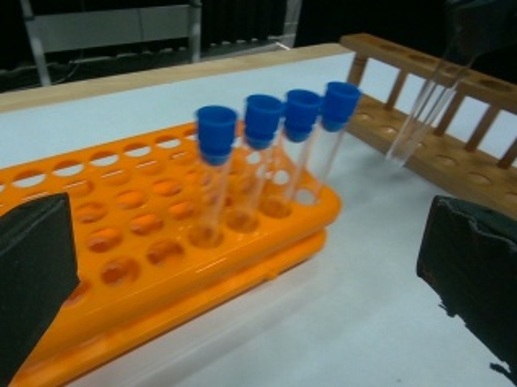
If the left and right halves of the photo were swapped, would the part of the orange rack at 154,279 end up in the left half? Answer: No
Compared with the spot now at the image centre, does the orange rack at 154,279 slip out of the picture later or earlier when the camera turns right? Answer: Earlier
